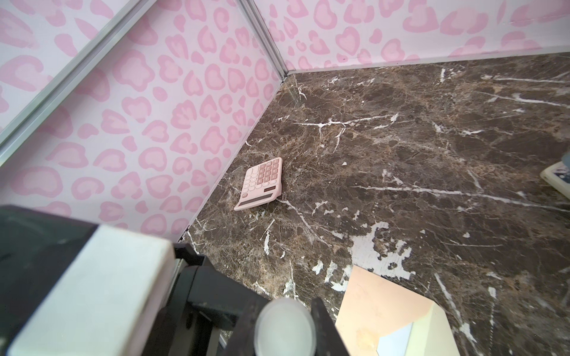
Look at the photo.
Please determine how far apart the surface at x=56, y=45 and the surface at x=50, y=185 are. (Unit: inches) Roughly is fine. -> 11 inches.
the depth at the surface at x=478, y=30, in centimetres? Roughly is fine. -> 40 centimetres.
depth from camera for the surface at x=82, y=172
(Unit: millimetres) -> 481 millimetres.
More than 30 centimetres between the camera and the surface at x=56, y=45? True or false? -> True.
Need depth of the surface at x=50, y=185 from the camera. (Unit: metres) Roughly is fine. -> 0.45 metres.
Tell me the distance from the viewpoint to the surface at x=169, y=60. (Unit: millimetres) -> 545 millimetres.
